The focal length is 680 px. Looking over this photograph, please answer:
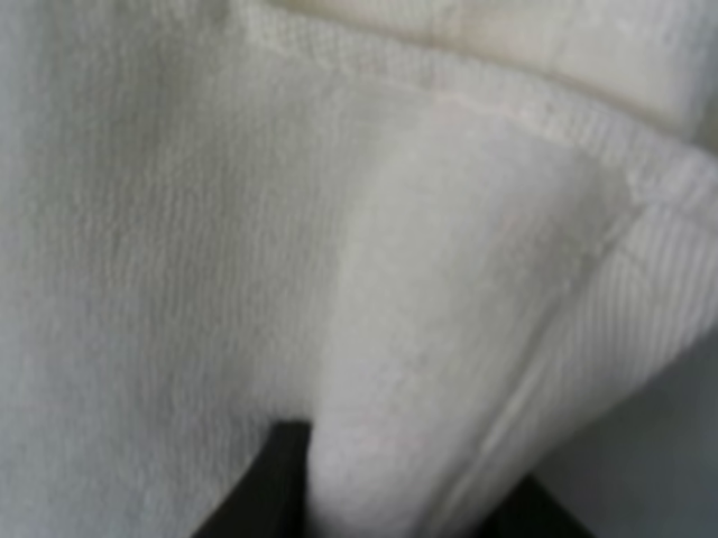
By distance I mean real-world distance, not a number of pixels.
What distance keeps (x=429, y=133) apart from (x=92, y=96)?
0.048 metres

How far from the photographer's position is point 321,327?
4.07 inches

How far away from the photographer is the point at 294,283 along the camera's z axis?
10.4 cm

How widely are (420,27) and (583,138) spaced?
0.028m

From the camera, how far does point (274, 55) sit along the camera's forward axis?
0.100 meters

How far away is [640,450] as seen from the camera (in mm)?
108

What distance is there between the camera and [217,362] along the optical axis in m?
0.105

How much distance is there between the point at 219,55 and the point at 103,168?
0.93 inches

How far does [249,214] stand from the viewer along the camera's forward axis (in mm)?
103

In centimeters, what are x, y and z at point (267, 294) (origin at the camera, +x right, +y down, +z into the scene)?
(-1.4, 0.4, 10.5)

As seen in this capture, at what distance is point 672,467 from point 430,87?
6.9cm

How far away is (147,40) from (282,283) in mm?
40

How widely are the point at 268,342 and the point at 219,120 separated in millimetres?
34

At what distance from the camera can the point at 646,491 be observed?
10.9 centimetres

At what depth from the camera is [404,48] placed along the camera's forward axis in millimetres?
97

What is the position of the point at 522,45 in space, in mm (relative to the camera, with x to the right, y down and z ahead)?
(22, -31, 96)

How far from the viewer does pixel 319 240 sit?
10.3 cm

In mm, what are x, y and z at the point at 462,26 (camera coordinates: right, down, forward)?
(14, -34, 97)
